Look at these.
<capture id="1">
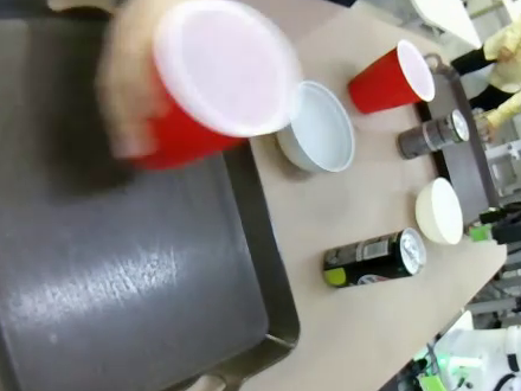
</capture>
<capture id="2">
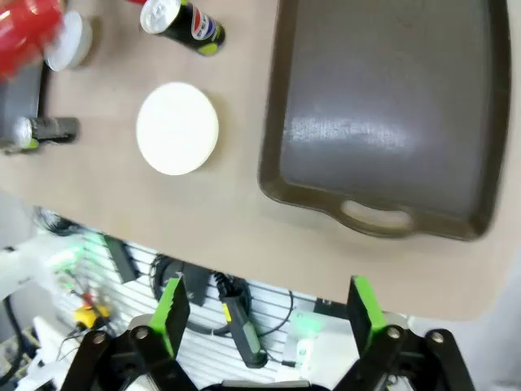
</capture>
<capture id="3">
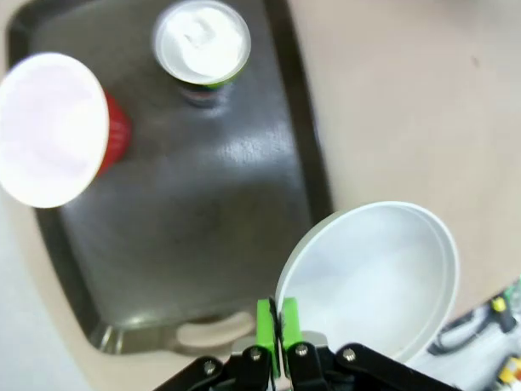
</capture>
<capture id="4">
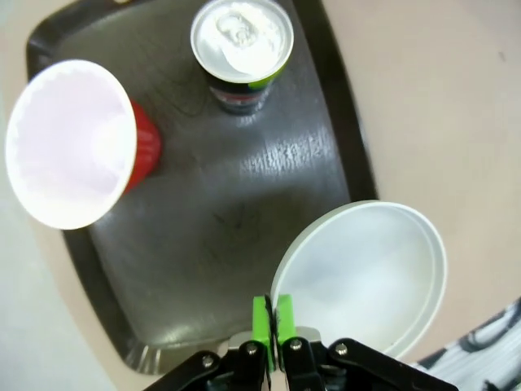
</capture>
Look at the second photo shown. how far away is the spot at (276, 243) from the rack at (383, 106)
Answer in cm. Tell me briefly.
21.7 cm
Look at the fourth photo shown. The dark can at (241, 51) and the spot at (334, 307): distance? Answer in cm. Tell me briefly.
Roughly 16.6 cm in a straight line.
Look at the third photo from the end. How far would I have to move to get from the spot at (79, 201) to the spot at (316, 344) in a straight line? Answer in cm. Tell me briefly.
My estimate is 52.6 cm.
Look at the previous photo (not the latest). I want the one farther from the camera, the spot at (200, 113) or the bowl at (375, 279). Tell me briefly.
The spot at (200, 113) sits farther back.
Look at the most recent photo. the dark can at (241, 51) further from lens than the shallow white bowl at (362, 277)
No
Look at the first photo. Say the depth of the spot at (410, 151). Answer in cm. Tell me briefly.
Its depth is about 71.9 cm.
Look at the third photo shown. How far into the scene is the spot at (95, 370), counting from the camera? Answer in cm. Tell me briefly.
The spot at (95, 370) sits about 30.3 cm away.
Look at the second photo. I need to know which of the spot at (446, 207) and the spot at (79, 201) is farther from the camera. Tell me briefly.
The spot at (79, 201), I'd say.
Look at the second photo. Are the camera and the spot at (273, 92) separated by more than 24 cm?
Yes
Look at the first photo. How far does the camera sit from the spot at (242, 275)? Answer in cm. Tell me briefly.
Maybe 44.8 cm.
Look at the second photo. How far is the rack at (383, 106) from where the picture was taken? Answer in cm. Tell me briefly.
The camera is 30.8 cm from the rack at (383, 106).
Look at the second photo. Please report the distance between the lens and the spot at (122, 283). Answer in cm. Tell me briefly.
I'd say 66.8 cm.
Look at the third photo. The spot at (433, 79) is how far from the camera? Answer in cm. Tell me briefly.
Approximately 30.6 cm.
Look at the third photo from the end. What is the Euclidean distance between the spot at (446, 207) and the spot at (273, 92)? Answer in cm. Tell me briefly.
I'd say 24.6 cm.
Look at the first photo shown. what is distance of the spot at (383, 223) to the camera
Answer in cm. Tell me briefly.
About 65.7 cm from the camera.
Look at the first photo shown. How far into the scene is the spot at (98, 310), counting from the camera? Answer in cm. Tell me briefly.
It's 33.4 cm away.
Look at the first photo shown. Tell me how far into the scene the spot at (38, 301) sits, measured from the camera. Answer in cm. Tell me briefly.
30.1 cm or so.
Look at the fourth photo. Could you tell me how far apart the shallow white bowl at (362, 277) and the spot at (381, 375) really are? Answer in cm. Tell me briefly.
I'd say 10.5 cm.
